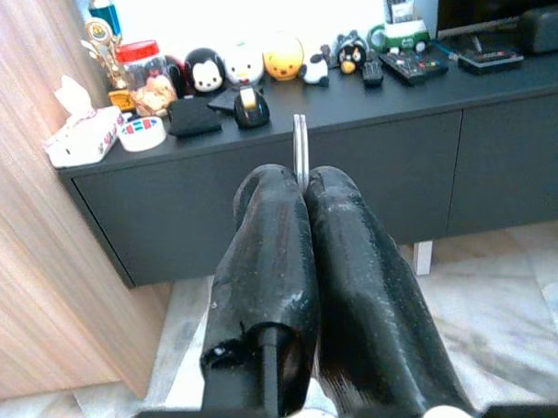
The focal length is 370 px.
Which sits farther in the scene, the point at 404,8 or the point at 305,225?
the point at 404,8

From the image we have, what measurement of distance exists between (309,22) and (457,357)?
899 mm

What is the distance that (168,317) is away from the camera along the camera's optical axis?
1.078 metres

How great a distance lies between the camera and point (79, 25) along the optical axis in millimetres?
872

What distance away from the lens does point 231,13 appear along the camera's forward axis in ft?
2.995

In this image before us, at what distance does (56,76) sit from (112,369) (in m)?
0.642

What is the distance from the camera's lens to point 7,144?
1.970 ft

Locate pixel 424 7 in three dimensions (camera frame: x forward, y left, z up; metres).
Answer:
(0.928, -0.376, 0.523)

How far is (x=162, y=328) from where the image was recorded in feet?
3.395

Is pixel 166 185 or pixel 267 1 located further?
pixel 267 1

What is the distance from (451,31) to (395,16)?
144 millimetres

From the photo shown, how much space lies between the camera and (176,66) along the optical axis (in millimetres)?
916

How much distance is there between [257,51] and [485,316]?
86.7cm

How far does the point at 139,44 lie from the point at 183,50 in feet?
0.615

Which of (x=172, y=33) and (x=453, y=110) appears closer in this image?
(x=453, y=110)

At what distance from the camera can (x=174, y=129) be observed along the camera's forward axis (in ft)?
2.405

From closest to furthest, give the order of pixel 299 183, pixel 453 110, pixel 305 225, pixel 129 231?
1. pixel 305 225
2. pixel 299 183
3. pixel 453 110
4. pixel 129 231

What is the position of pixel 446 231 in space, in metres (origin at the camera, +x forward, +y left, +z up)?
(0.835, -0.382, -0.050)

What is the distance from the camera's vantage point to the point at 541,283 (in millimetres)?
942

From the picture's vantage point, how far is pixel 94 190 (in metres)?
0.726

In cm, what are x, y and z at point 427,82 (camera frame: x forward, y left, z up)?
(75.1, -30.7, 26.5)

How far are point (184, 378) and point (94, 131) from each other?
62.2 centimetres

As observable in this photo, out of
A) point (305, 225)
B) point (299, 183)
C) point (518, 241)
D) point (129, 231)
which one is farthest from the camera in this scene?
point (518, 241)
